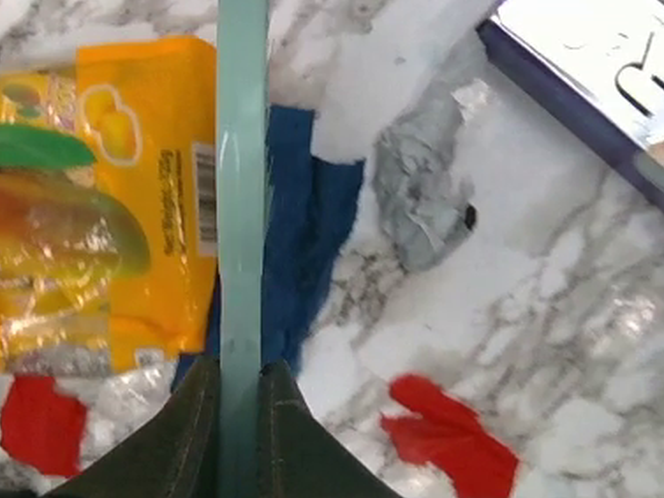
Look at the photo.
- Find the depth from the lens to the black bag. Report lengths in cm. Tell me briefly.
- I can't see the black bag here.
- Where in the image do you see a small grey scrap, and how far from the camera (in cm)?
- column 420, row 190, 33.4 cm
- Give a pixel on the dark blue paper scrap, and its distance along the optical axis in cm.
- column 305, row 234, 32.4 cm
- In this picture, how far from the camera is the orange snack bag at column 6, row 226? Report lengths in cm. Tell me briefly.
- Close to 27.9 cm.
